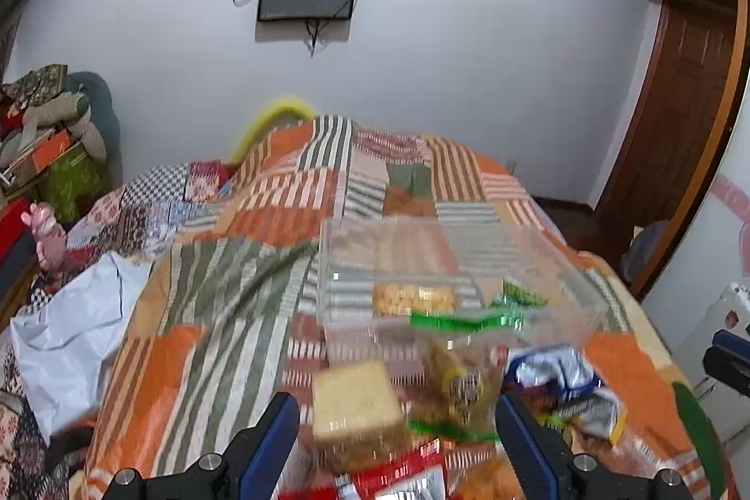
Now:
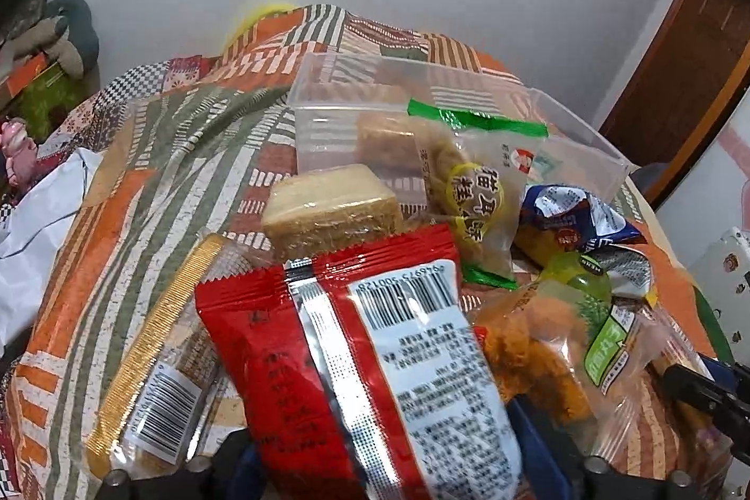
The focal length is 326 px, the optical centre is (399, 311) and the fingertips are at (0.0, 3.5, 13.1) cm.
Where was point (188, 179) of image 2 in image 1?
[234, 345]
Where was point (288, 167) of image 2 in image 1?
[317, 338]
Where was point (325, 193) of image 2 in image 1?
[355, 406]
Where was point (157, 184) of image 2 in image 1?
[207, 345]
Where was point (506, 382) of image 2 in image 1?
out of view
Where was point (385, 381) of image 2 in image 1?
out of view
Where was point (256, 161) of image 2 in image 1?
[291, 331]
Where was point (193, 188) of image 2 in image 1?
[241, 358]
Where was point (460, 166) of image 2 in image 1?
[451, 370]
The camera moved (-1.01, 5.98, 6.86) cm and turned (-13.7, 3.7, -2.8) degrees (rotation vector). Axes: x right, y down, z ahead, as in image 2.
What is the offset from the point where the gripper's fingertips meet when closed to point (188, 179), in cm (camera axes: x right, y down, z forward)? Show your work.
Match in image 1: (234, 345)
Lens distortion: too large to triangulate
Estimated depth: about 19.3 cm
Right of the camera: about -16.0 cm
Down from the camera: about -10.0 cm
From the fingertips = (right, down, depth) - fingertips = (-16.0, -10.0, 19.3) - (0.0, 3.5, 13.1) = (-16.0, -13.5, 6.2) cm
Is that point where the fingertips would close? no
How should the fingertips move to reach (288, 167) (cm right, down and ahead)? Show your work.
Match in image 1: (317, 338)
Lens distortion: too large to triangulate
Estimated depth: about 22.2 cm
Right of the camera: about -8.5 cm
Down from the camera: about -11.0 cm
From the fingertips = (right, down, depth) - fingertips = (-8.5, -11.0, 22.2) - (0.0, 3.5, 13.1) = (-8.5, -14.5, 9.1) cm
Is that point where the fingertips would close? no
